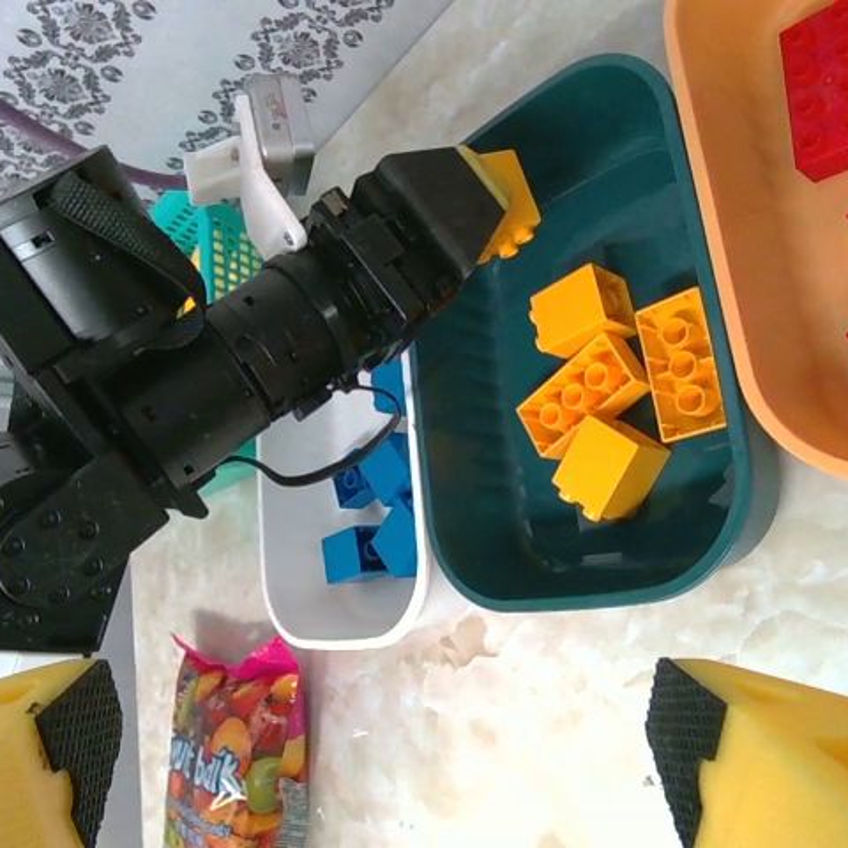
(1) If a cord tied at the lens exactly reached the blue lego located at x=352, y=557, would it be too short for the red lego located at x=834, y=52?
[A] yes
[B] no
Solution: B
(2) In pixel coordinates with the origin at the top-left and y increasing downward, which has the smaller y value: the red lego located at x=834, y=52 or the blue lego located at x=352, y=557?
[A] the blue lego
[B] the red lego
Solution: B
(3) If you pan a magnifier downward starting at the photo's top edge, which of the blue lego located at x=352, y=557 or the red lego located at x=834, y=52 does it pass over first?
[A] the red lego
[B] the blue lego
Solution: A
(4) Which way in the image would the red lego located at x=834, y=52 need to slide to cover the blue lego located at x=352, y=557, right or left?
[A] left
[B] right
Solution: A
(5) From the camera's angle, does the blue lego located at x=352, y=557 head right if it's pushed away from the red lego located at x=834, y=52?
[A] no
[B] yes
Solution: A
